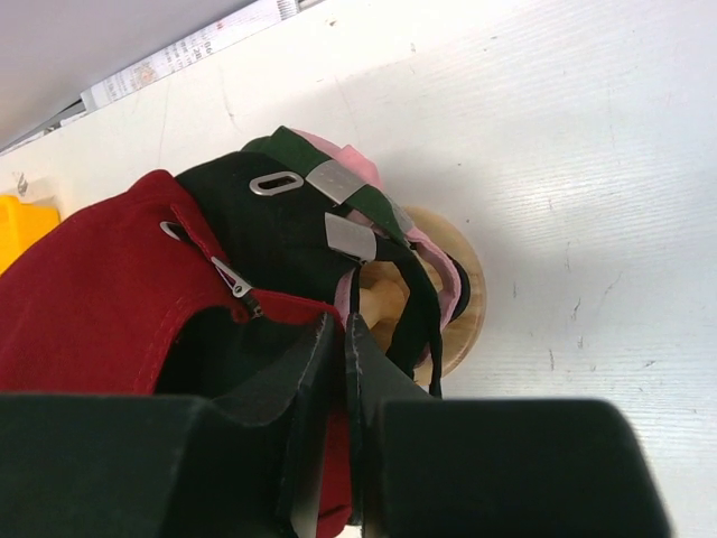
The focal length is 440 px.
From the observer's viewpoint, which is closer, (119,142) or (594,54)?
(594,54)

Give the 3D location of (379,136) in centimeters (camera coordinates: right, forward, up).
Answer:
(1.8, 37.6, 12.0)

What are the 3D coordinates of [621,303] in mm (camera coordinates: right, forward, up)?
(187, 310, -20)

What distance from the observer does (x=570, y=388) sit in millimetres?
330

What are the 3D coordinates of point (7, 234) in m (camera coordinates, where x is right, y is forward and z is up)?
(-0.473, 0.583, 0.055)

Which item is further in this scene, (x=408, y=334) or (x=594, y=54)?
(x=594, y=54)

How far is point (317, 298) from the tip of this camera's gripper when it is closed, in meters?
0.013

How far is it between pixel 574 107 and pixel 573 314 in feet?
0.492

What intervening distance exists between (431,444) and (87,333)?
5.93 inches

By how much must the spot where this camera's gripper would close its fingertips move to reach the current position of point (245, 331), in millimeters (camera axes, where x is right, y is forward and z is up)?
(-33, 3, -3)

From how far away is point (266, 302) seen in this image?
14.4 centimetres

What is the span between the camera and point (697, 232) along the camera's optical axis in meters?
0.287

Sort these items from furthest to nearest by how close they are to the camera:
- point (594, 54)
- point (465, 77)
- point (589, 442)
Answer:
point (465, 77)
point (594, 54)
point (589, 442)

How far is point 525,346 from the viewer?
341mm

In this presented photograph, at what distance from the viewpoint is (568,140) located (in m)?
0.314

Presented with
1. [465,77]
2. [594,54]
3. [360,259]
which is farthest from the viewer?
[465,77]

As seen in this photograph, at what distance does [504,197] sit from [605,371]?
0.486 feet

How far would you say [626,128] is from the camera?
0.298 m

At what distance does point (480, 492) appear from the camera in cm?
3.0

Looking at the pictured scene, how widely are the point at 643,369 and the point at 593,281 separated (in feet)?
0.230

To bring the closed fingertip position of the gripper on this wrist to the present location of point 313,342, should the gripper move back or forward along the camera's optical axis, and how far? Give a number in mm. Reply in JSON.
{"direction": "back", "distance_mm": 36}

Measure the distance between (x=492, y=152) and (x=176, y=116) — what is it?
340 mm

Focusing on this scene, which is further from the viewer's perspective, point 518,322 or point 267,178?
point 518,322

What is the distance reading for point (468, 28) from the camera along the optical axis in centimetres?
33.7

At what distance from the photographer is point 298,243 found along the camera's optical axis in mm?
160

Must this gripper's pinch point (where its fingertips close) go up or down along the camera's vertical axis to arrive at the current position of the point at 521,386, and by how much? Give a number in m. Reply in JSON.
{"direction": "down", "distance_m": 0.071}

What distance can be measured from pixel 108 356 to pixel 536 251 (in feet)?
0.952
